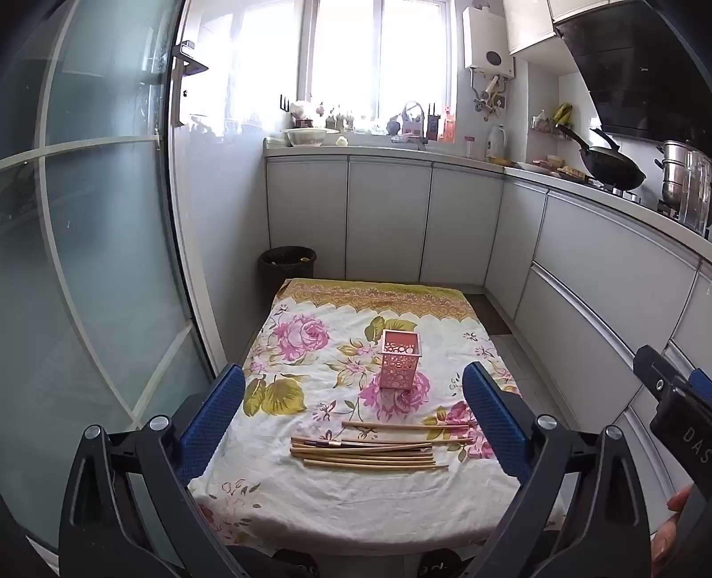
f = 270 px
* **the surface at (427, 261) to the surface at (131, 328) straight line:** 1.36 meters
* **distance from camera to the surface at (199, 258):** 0.50 meters
* **the surface at (195, 120) z distance from camera:** 0.55 meters
* **measured depth of the surface at (499, 294):** 1.32 meters
* **the surface at (427, 261) distance from viewpoint:** 1.43 meters
